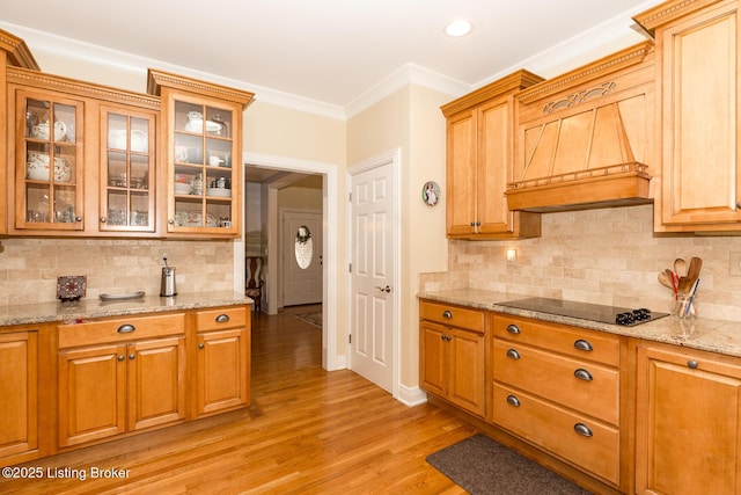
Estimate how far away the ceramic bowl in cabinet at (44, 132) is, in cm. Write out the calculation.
Edge pixels: (31, 131), (67, 131)
True span: about 23.0 cm
Span in pixels = 67 - 31 = 36 px
Focal length: about 370 px
Distance from the camera = focal length * true span / span in pixels = 370 * 23.0 / 36 = 236.4 cm
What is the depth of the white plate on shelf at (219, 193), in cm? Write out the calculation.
Edge pixels: (207, 191), (231, 193)
True span: about 18.9 cm
Span in pixels = sqrt((231 - 207)^2 + (193 - 191)^2) = 24 px
Distance from the camera = focal length * true span / span in pixels = 370 * 18.9 / 24 = 291.4 cm
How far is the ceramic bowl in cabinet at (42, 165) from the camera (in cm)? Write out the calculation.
Edge pixels: (26, 165), (71, 169)
True span: about 29.1 cm
Span in pixels = sqrt((71 - 26)^2 + (169 - 165)^2) = 45 px
Distance from the camera = focal length * true span / span in pixels = 370 * 29.1 / 45 = 239.3 cm
